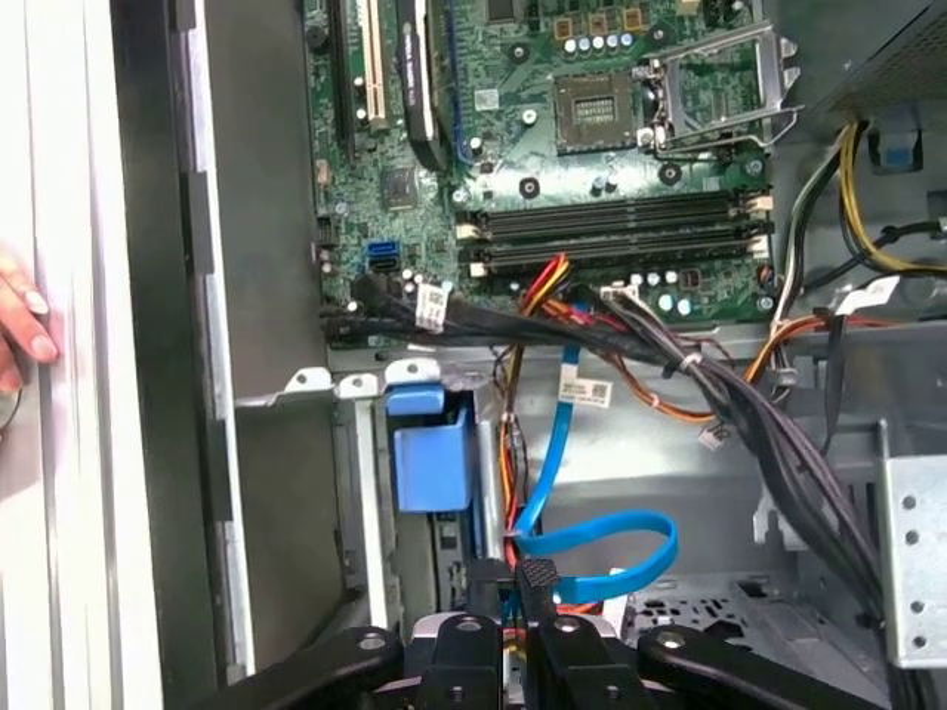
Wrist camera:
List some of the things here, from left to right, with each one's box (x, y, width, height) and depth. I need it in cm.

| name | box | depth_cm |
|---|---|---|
| silver perforated metal bracket | [237, 356, 205, 52] | 18.7 |
| green motherboard | [305, 0, 467, 325] | 31.8 |
| black RAM slot | [327, 0, 28, 163] | 32.1 |
| blue plastic latch | [386, 383, 59, 34] | 18.0 |
| blue plastic latch | [394, 405, 80, 108] | 18.5 |
| yellow cable | [500, 257, 70, 256] | 27.4 |
| blue flat cable | [513, 346, 165, 258] | 16.5 |
| metal CPU socket bracket | [635, 21, 168, 133] | 30.7 |
| yellow cable | [840, 124, 107, 148] | 28.6 |
| silver perforated metal bracket | [882, 456, 65, 213] | 16.6 |
| blue plastic latch | [883, 146, 31, 23] | 30.9 |

